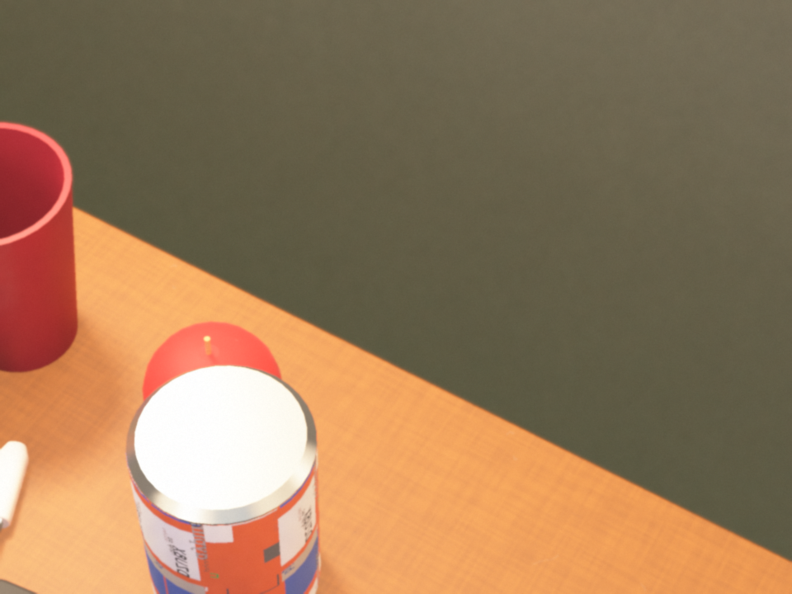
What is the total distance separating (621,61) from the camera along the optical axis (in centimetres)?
99.9

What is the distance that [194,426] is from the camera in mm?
589

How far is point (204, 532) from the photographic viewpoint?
57.3 cm

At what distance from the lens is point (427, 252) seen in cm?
125.4

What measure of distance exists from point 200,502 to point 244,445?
3.0 centimetres

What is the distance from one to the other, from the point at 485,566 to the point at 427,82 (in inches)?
20.25

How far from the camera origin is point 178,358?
67.5 centimetres

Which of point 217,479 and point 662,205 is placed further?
point 662,205

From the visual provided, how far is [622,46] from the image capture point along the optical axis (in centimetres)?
98.9

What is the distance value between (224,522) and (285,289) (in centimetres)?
84.7

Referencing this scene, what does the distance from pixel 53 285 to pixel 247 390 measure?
144 millimetres

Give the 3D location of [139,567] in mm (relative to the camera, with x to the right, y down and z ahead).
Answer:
(-114, 120, 674)

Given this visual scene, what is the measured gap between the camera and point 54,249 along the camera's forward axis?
2.225 ft

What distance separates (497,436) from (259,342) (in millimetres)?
123

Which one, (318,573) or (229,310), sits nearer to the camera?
(318,573)

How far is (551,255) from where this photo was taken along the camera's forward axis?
1.172 metres

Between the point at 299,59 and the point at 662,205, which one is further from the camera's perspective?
the point at 299,59

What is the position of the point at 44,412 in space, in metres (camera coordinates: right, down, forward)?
(-0.167, 0.055, 0.724)

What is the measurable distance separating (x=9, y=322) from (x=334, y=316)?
2.316ft

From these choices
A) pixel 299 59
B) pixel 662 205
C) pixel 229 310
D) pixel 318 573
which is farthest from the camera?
pixel 299 59

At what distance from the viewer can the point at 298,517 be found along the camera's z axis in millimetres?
593

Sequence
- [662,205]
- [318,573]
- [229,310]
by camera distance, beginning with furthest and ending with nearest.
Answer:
[662,205]
[229,310]
[318,573]

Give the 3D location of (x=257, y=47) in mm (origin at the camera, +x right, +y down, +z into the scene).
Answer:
(-108, -195, 1188)
